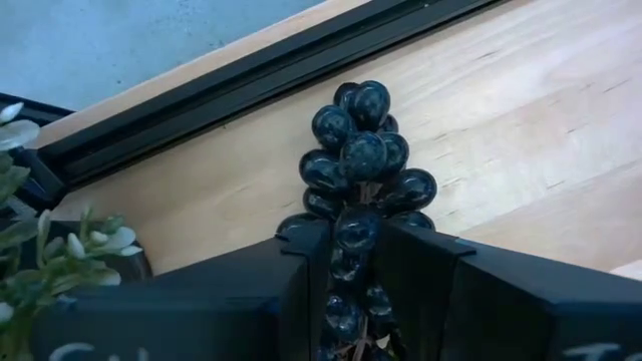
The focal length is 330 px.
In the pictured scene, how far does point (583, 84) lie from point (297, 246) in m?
0.18

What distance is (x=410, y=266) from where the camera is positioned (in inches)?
3.30

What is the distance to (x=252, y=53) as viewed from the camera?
157 millimetres

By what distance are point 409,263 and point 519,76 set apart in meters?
0.14

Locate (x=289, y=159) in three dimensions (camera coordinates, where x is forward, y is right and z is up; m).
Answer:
(0.171, -0.018, 0.013)

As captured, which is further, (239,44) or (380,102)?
(239,44)

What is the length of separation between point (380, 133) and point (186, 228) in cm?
11.2

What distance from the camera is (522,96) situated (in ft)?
0.55

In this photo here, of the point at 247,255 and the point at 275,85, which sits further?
the point at 275,85

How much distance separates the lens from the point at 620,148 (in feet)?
0.54

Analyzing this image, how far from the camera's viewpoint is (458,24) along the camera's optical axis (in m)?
0.17

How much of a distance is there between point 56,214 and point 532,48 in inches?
10.46

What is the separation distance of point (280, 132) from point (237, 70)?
0.121 feet

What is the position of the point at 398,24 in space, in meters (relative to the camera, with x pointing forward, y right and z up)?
(0.156, 0.036, 0.077)

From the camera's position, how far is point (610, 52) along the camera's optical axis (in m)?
0.17

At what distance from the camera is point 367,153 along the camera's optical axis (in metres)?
0.12

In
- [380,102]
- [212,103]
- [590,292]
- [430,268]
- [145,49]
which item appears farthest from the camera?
[145,49]

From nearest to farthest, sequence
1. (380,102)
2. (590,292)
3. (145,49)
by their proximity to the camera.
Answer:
1. (590,292)
2. (380,102)
3. (145,49)

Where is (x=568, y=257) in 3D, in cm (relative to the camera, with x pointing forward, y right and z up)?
(16.5, 12.5, -3.8)

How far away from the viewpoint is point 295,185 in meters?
0.17

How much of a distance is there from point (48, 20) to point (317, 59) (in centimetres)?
129.8

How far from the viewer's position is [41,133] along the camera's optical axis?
16.8 cm

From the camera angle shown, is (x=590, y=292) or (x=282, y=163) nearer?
(x=590, y=292)
